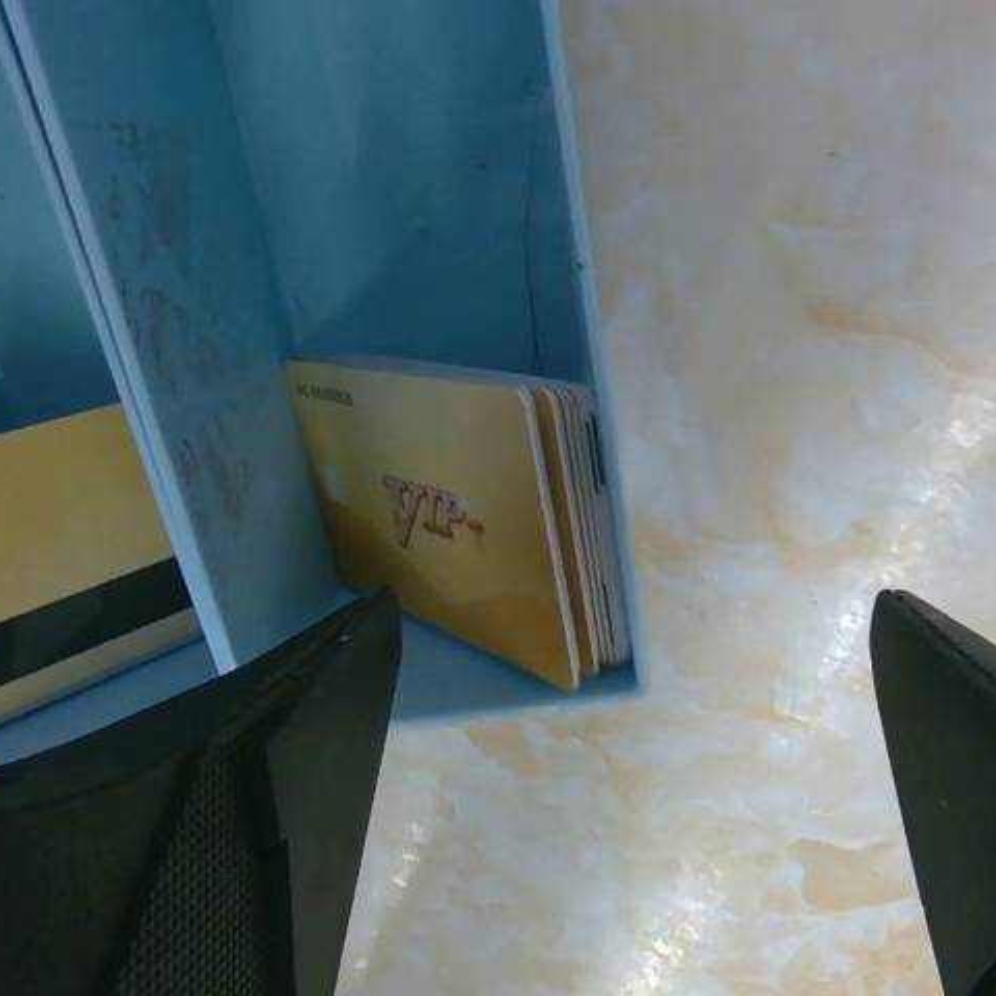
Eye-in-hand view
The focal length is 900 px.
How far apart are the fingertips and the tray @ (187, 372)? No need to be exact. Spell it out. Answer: Eighty-seven millimetres.
